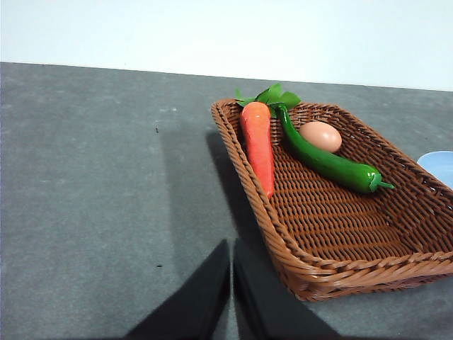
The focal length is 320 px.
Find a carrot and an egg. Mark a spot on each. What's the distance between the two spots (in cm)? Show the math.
Carrot: pixel (255, 116), depth ≈ 39.3 cm
Egg: pixel (320, 134), depth ≈ 41.8 cm
Difference across the image ≈ 8.8 cm
Depth difference = 41.8 − 39.3 = 2.5 cm
Distance = √(difference across the image² + depth difference²) = √(8.8² + 2.5²) = 9.1 cm
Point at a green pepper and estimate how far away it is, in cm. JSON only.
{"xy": [359, 177], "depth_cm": 35.0}
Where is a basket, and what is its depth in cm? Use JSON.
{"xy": [337, 241], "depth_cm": 30.1}
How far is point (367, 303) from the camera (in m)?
0.260
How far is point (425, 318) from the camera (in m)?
0.255
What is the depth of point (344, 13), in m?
0.708
